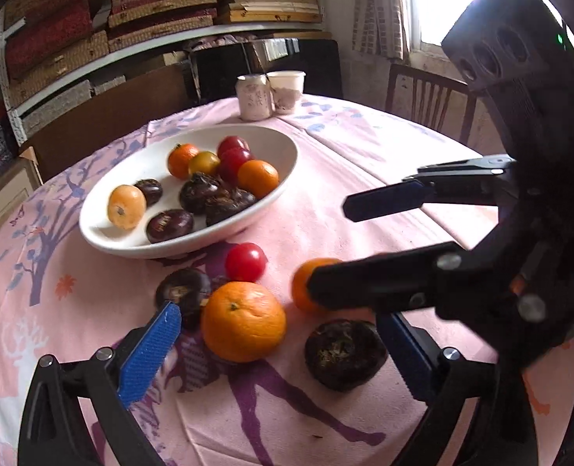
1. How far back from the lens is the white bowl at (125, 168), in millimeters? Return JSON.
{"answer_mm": 270}
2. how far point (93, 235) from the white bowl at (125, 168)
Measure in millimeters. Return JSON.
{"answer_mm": 146}
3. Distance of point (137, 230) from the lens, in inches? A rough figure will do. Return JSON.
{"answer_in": 8}
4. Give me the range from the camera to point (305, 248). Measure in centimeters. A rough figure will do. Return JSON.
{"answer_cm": 19}
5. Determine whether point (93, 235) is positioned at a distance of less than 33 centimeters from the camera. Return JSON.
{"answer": true}
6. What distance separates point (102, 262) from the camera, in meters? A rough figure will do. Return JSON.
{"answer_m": 0.18}
